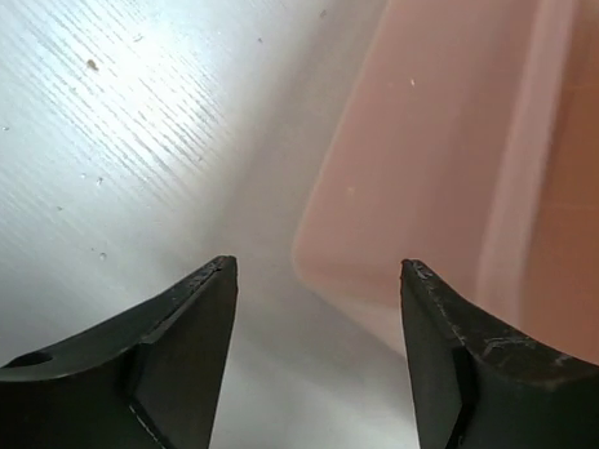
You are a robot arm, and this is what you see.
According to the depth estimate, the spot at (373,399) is 15.6 inches from the camera.
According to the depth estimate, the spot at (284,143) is 13.3 inches from the camera.
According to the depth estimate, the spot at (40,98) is 10.6 inches from the camera.
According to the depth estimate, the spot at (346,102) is 14.0 inches from the camera.
